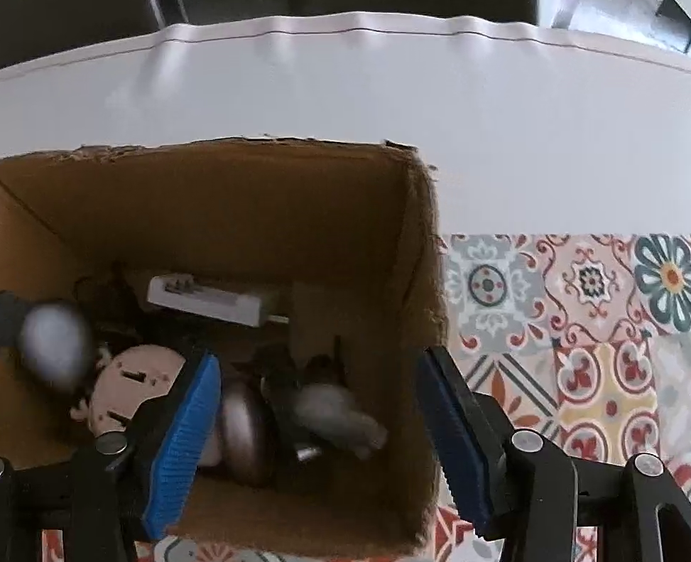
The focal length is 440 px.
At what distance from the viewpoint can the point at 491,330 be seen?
0.297 meters

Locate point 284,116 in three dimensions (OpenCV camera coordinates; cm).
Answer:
(-5.5, -15.1, 38.1)

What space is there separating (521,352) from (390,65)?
0.303 meters

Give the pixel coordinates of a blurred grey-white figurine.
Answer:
(339, 412)

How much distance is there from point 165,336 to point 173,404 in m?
0.192

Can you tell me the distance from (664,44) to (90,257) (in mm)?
2587

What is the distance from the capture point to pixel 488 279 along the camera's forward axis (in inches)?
12.28

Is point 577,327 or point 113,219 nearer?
point 113,219

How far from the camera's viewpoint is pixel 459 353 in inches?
11.46

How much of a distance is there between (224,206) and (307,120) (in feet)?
0.663

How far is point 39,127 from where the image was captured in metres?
0.393

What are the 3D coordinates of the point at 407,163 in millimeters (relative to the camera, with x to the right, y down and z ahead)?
(25, -47, 170)

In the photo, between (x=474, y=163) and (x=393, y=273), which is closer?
(x=393, y=273)

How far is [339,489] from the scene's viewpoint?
245 millimetres

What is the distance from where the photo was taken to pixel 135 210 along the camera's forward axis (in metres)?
0.216

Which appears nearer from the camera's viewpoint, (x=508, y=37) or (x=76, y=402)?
(x=76, y=402)

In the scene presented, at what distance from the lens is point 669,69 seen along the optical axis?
1.376 feet

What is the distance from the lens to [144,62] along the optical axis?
1.397ft
